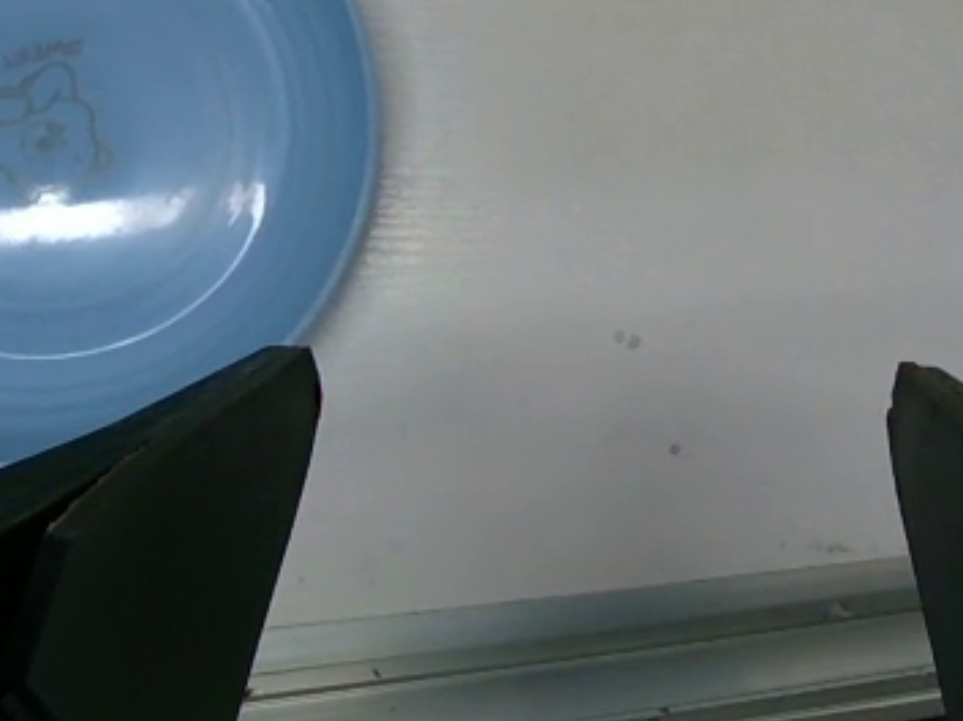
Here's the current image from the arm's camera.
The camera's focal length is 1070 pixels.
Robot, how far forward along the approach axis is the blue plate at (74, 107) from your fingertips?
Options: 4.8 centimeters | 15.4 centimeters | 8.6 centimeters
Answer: 15.4 centimeters
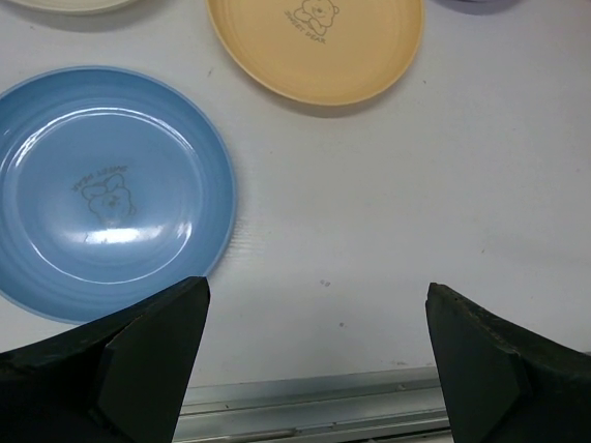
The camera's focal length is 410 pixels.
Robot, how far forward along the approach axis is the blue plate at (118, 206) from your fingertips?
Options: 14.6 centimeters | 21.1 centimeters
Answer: 14.6 centimeters
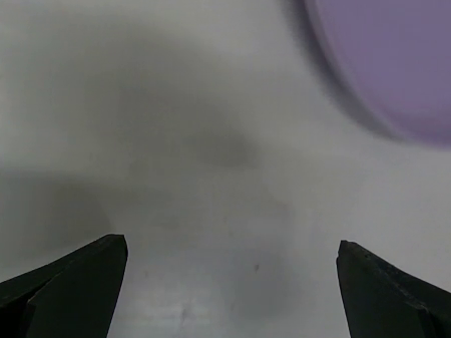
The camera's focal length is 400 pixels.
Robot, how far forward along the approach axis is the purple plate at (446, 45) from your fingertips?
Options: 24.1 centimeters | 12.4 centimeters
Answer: 12.4 centimeters
